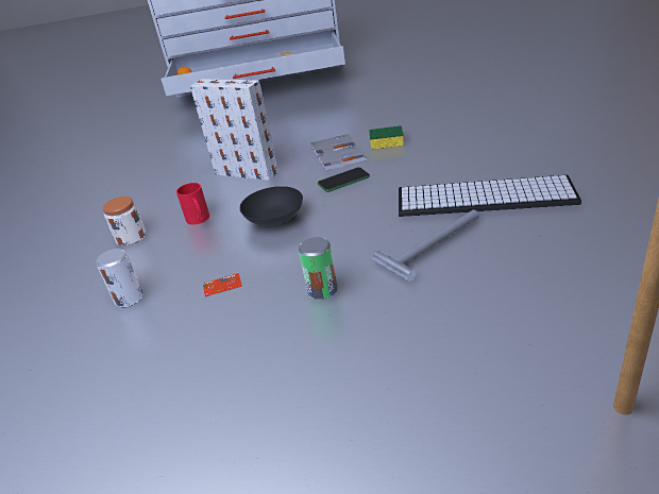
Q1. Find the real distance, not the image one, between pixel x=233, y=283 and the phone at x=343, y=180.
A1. 0.49 m.

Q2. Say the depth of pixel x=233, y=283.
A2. 1.30 m.

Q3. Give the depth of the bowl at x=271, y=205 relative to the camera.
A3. 1.55 m.

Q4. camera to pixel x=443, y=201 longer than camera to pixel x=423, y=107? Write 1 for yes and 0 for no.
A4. 0

